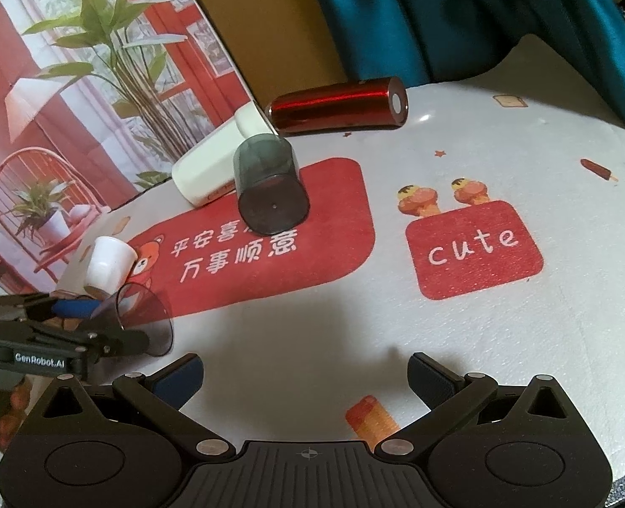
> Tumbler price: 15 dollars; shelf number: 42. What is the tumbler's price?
15 dollars
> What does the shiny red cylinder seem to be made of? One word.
Metal
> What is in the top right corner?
A teal cloth
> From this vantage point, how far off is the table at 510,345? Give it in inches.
about 6.1 inches
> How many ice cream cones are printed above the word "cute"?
There are two ice cream cones.
